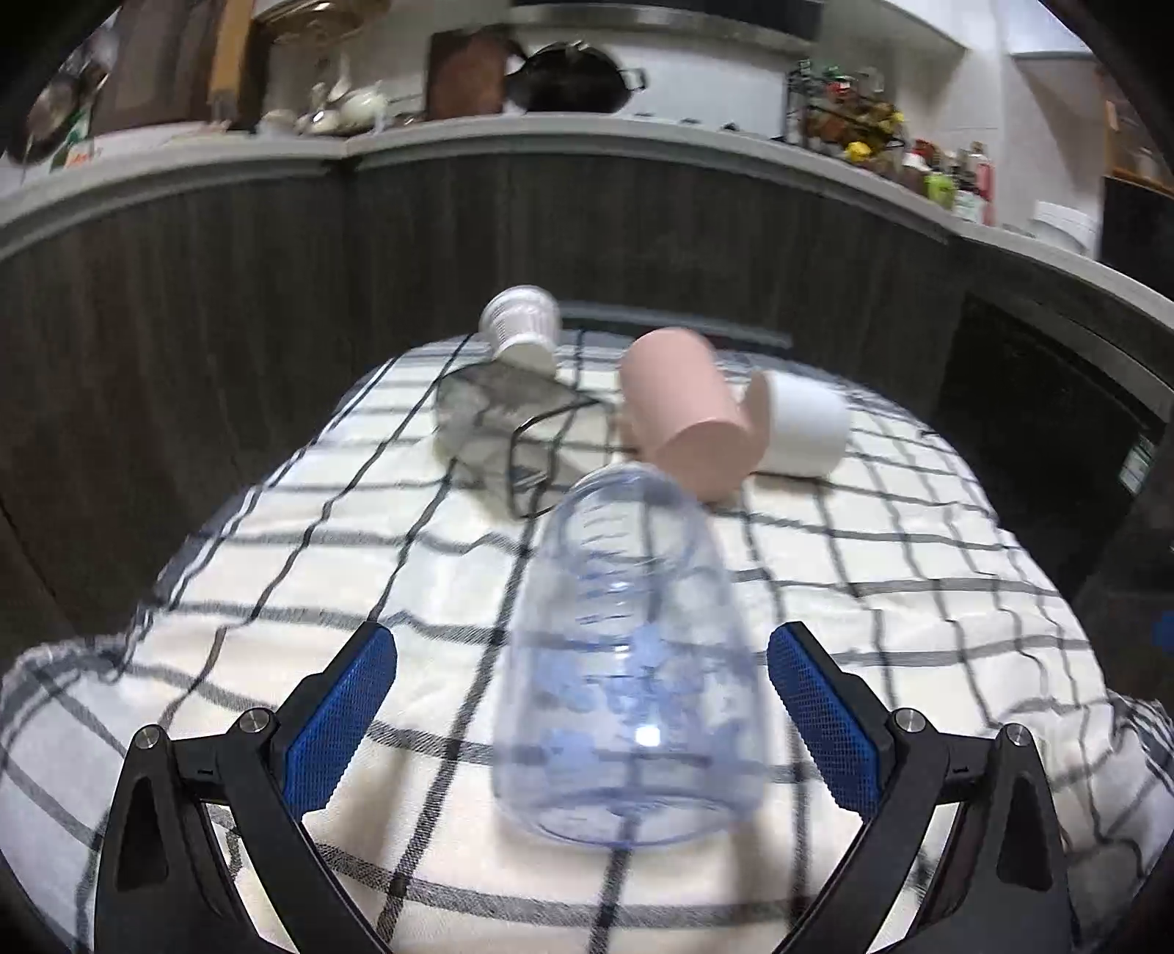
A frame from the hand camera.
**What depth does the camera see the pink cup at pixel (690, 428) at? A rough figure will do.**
roughly 221 mm

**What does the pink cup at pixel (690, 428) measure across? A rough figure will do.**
roughly 63 mm

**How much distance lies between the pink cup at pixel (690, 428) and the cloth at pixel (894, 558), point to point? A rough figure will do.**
roughly 151 mm

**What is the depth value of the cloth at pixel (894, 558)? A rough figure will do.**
roughly 222 mm

